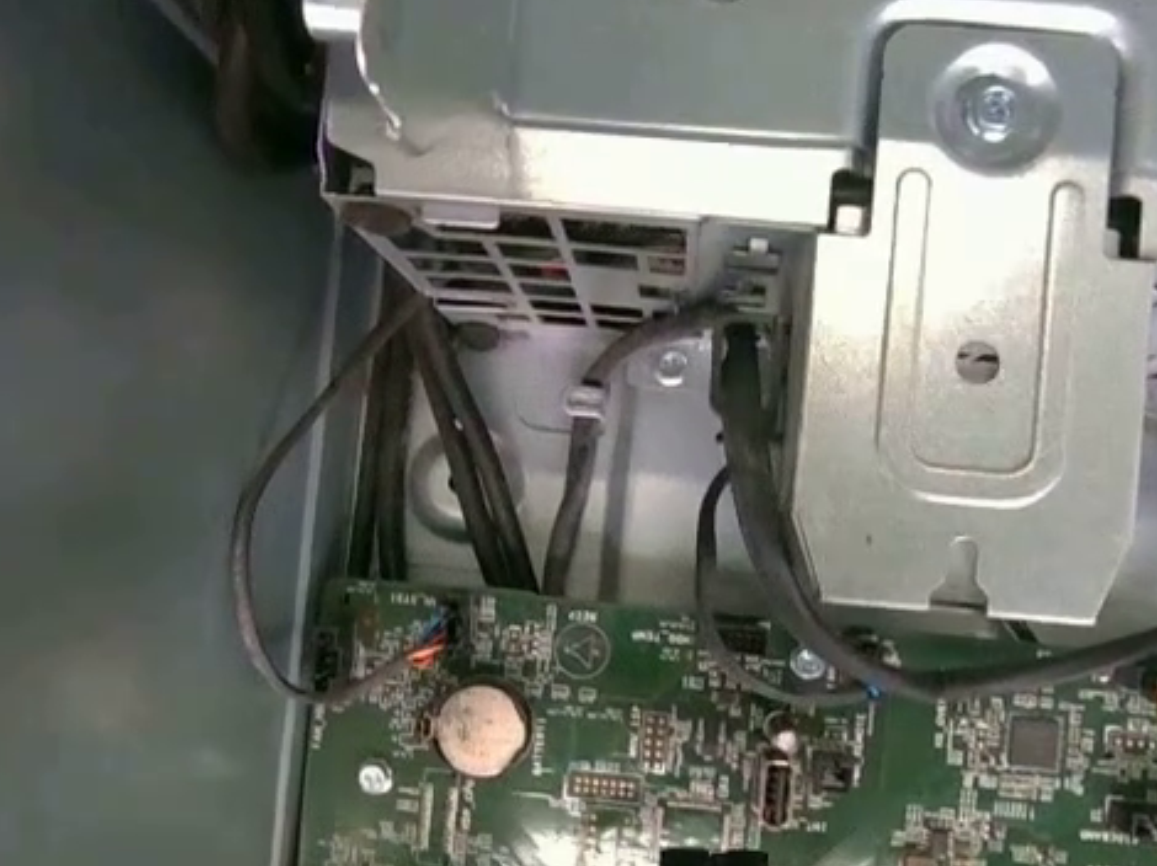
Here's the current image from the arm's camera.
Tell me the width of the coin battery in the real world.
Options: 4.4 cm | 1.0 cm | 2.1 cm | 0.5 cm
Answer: 2.1 cm
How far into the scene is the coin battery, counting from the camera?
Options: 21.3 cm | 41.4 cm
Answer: 21.3 cm
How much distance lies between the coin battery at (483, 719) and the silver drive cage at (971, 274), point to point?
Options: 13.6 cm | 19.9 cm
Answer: 13.6 cm
